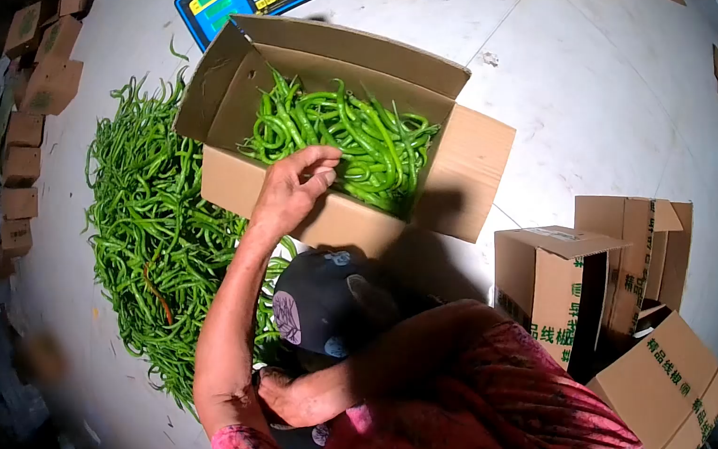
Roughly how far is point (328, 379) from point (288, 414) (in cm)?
7.2

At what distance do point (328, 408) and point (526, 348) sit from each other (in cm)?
21.8

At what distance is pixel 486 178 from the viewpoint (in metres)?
0.361

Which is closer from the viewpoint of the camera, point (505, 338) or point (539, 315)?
point (505, 338)

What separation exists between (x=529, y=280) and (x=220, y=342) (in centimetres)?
53.9

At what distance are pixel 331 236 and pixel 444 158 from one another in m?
0.197

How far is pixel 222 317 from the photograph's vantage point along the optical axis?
0.283 metres

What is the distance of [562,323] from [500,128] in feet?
1.298

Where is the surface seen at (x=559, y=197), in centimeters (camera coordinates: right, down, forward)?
(56.4, -7.1, 67.7)

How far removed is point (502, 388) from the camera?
207mm

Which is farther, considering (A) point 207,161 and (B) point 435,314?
(A) point 207,161

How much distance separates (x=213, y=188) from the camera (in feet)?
1.443

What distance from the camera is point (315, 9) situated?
683mm

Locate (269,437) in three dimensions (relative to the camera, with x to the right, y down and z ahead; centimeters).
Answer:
(-10.6, 23.8, 24.8)

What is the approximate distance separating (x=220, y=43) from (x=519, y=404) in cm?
54.4

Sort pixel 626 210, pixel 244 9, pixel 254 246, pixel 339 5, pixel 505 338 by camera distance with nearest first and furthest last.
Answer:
pixel 505 338 → pixel 254 246 → pixel 244 9 → pixel 626 210 → pixel 339 5

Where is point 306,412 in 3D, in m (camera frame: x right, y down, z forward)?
(-0.064, 0.213, 0.275)

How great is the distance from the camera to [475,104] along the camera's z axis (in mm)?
661

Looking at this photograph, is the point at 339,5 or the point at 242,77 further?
the point at 339,5

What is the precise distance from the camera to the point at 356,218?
1.312 ft

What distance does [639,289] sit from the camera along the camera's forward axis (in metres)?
0.389

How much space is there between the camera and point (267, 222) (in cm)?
30.2

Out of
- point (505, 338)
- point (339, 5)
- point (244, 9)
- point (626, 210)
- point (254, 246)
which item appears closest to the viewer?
point (505, 338)
